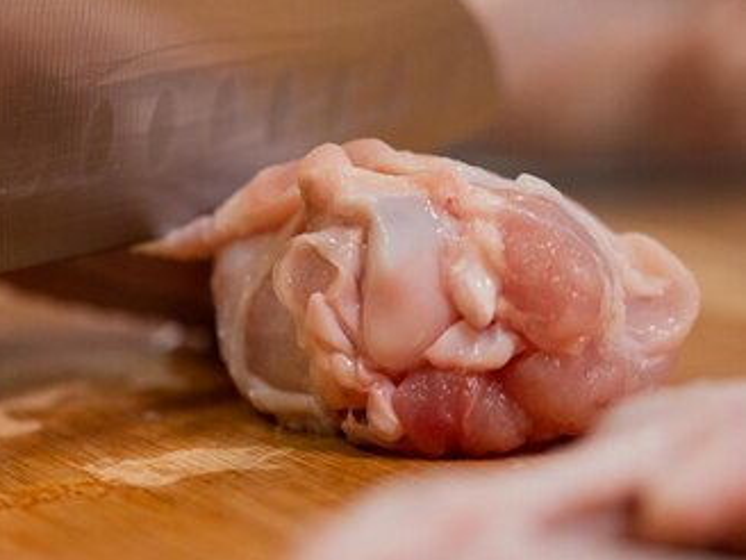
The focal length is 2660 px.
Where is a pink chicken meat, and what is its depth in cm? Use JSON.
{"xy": [433, 301], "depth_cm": 39.0}
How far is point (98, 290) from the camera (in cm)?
49.2
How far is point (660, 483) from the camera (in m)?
0.317
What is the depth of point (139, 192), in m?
0.441
